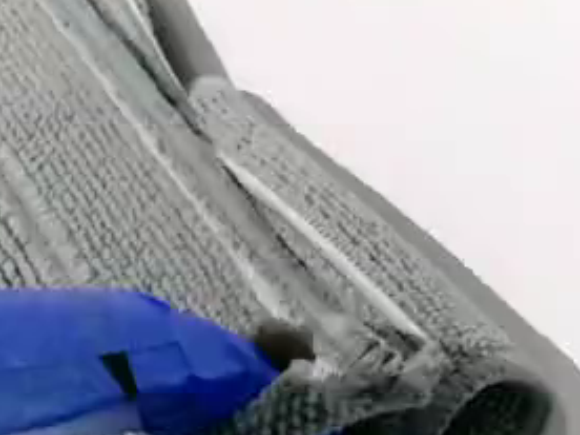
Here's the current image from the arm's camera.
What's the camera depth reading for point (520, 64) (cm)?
I'd say 14.5 centimetres.
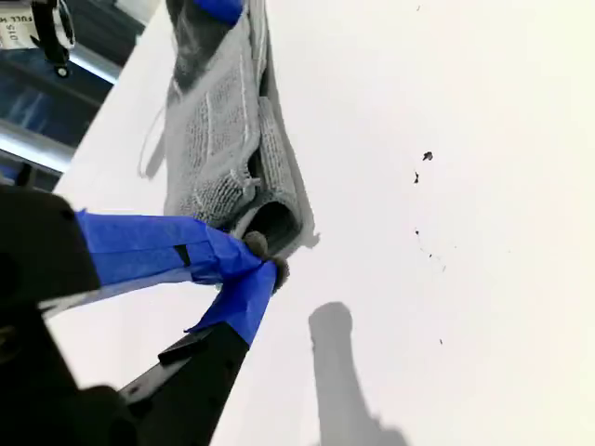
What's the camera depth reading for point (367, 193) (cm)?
I'd say 15.6 centimetres.
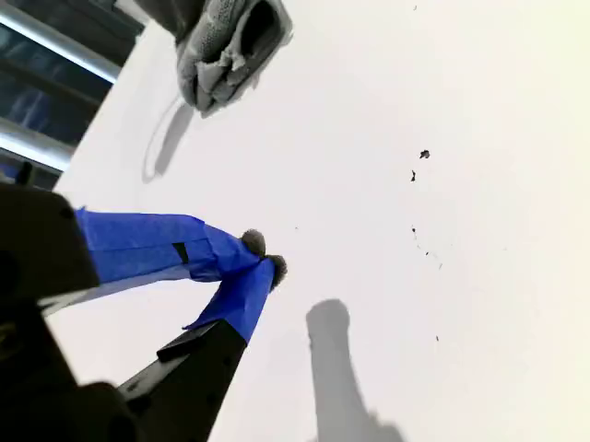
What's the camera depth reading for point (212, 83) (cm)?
I'd say 26.6 centimetres.
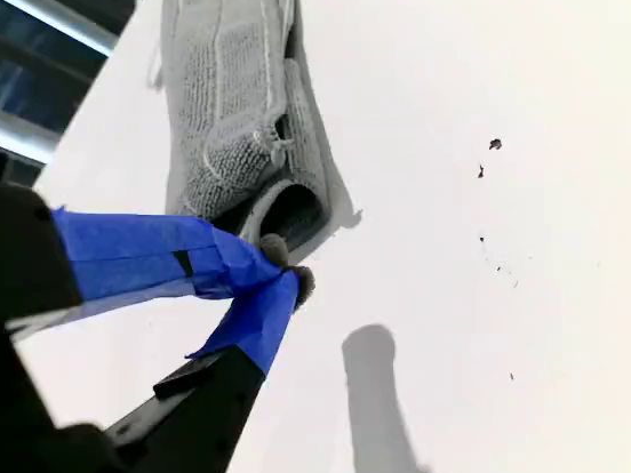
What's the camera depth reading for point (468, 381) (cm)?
I'd say 12.4 centimetres.
